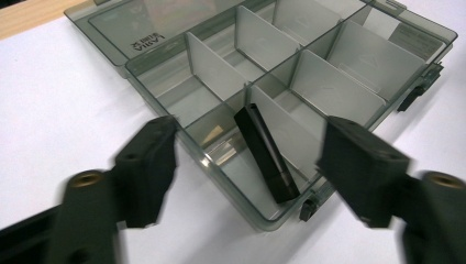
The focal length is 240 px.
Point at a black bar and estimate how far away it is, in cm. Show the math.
Location: (266, 157)
Endpoints: (255, 159), (277, 148)
Size in the image = √((277 - 255)² + (159 - 148)²) = 25 px
True size ≈ 1.5 cm
Depth = focal length × true size / size in the image = 240 × 1.5 / 25 = 14.4 cm
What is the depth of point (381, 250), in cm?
13.5
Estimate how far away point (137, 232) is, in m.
0.14
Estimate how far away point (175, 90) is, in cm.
19.1
